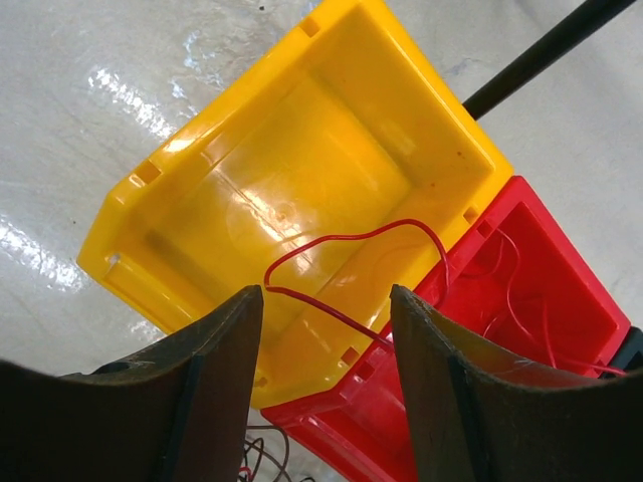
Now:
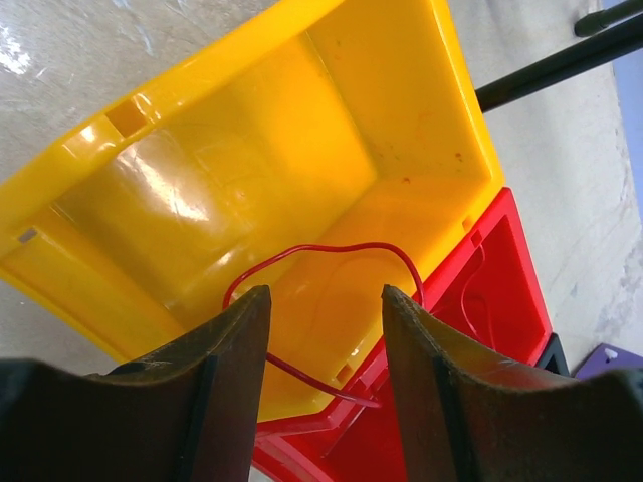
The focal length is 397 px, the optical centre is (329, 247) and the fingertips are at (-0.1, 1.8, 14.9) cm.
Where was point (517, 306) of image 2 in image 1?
[576, 299]
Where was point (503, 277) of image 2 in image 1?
[549, 268]
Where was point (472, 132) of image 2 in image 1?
[460, 130]
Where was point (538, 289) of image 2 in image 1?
[593, 278]
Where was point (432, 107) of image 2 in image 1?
[423, 116]
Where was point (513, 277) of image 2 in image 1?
[558, 267]
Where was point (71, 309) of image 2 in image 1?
[151, 310]
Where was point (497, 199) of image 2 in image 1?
[506, 188]
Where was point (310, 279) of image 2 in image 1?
[358, 273]
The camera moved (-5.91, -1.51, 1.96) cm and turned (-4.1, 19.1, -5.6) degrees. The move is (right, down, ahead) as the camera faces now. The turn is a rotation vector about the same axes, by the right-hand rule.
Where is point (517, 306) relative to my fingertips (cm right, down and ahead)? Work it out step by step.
Match in image 1: (576, 299)
Lens distortion: small
With the camera's turn undone = (576, 299) rotated by (4.1, -19.1, 5.6) degrees = (414, 280)
Shift in x = 414 − 517 = -103 px
Pixels from centre = 414 − 329 = 85 px
Depth = (focal length × move right − pixels from centre × move ahead) ÷ shift = (397 × (-5.91) − 85 × 1.96) ÷ (-103) = (-2346.27 − 166.6) ÷ (-103) = -2512.87 ÷ (-103) = 24.4 cm
Right of the camera = (x − centre x) × depth ÷ focal length = (517 − 329) × 24.4 ÷ 397 = 11.6 cm
Down from the camera = (y − centre y) × depth ÷ focal length = (306 − 247) × 24.4 ÷ 397 = 3.6 cm
From the fingertips = (right, down, depth) − fingertips = (11.6, 3.6, 24.4) − (-0.1, 1.8, 14.9) = (11.7, 1.8, 9.5) cm
Would closing now pinch that exact spot? no
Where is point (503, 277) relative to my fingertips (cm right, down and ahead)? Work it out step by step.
Match in image 1: (549, 268)
Lens distortion: small
With the camera's turn undone = (549, 268) rotated by (4.1, -19.1, 5.6) degrees = (397, 252)
Shift in x = 397 − 503 = -106 px
Pixels from centre = 397 − 329 = 68 px
Depth = (focal length × move right − pixels from centre × move ahead) ÷ shift = (397 × (-5.91) − 68 × 1.96) ÷ (-106) = (-2346.27 − 133.28) ÷ (-106) = -2479.55 ÷ (-106) = 23.4 cm
Right of the camera = (x − centre x) × depth ÷ focal length = (503 − 329) × 23.4 ÷ 397 = 10.3 cm
Down from the camera = (y − centre y) × depth ÷ focal length = (277 − 247) × 23.4 ÷ 397 = 1.8 cm
From the fingertips = (right, down, depth) − fingertips = (10.3, 1.8, 23.4) − (-0.1, 1.8, 14.9) = (10.4, 0.0, 8.5) cm
Would closing now pinch that exact spot? no
